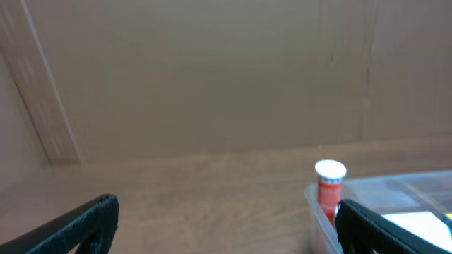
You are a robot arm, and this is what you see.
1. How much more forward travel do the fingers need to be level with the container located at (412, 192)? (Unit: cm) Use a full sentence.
Looking down the gripper's axis, the fingertips are behind the container located at (412, 192) by 18.0 cm.
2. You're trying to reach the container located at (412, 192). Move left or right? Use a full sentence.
To center on the container located at (412, 192), the arm must translate right.
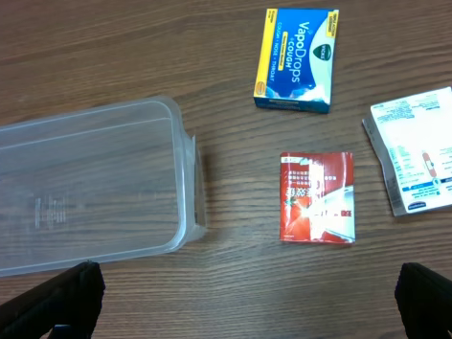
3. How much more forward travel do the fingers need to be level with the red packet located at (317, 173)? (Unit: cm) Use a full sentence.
Looking down the gripper's axis, the fingertips are behind the red packet located at (317, 173) by 20.1 cm.
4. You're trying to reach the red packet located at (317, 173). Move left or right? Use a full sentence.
To center on the red packet located at (317, 173), the arm must translate right.
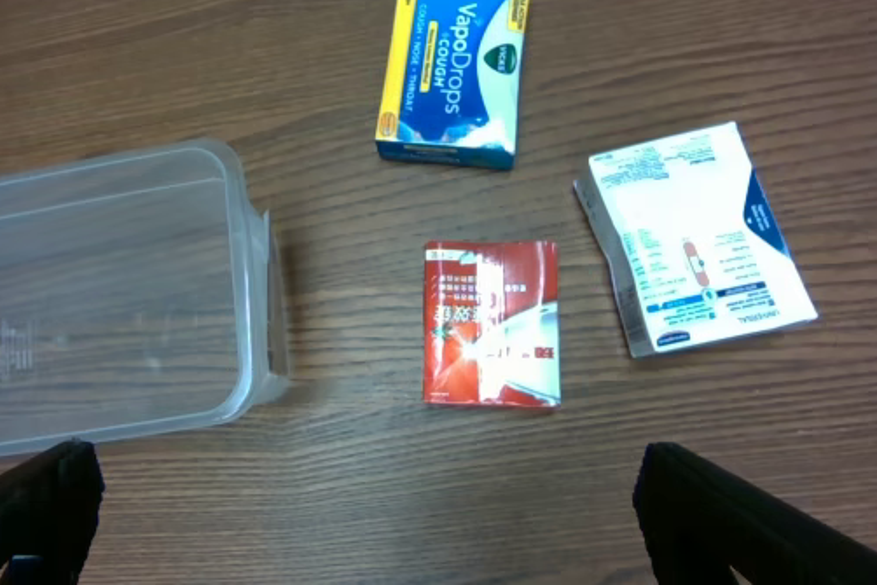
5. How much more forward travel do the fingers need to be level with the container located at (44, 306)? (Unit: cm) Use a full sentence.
Looking down the gripper's axis, the fingertips are behind the container located at (44, 306) by 25.5 cm.
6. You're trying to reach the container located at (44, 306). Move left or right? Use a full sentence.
To center on the container located at (44, 306), the arm must translate left.
